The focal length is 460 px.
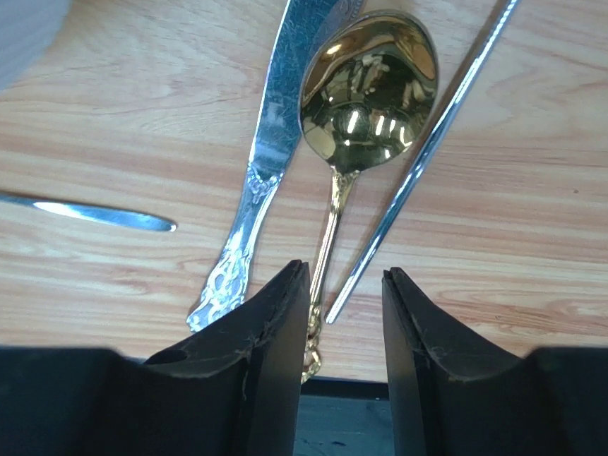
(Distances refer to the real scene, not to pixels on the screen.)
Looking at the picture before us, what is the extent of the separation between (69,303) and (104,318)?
18mm

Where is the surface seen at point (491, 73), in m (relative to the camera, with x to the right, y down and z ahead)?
(0.064, -0.052, 0.147)

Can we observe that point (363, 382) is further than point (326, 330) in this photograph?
Yes

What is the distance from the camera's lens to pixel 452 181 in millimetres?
175

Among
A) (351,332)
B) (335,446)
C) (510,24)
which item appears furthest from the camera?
(335,446)

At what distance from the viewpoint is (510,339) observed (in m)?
0.230

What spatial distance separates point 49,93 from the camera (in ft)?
0.548

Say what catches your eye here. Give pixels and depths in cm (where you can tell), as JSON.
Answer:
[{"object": "silver chopstick", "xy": [432, 136]}, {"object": "small silver fork", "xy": [40, 207], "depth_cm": 19.9}, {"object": "gold spoon", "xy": [368, 82], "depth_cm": 12.7}, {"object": "silver knife", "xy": [273, 146], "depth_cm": 16.9}]

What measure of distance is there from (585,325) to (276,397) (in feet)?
0.664

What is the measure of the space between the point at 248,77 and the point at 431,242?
0.102 meters

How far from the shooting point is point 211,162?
0.586ft

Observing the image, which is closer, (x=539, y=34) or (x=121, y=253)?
(x=539, y=34)

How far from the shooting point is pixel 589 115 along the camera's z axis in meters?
0.153

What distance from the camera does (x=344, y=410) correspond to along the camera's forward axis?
0.906ft

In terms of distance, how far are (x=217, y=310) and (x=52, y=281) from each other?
79mm

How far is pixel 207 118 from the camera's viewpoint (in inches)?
6.60

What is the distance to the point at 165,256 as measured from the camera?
0.694 ft

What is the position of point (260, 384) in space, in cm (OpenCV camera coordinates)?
(-0.6, 2.3, 6.9)
